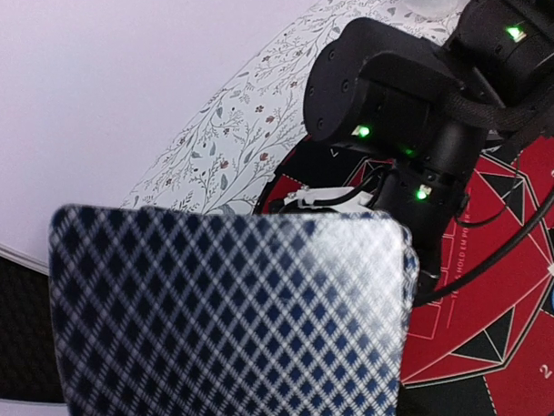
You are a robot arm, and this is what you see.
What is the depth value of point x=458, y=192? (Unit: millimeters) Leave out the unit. 177
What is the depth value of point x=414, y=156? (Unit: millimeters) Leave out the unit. 160
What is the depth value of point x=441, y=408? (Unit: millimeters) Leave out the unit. 230
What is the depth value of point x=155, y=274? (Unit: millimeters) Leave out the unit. 43
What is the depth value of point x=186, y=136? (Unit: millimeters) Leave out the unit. 586
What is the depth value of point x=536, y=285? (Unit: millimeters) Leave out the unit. 232
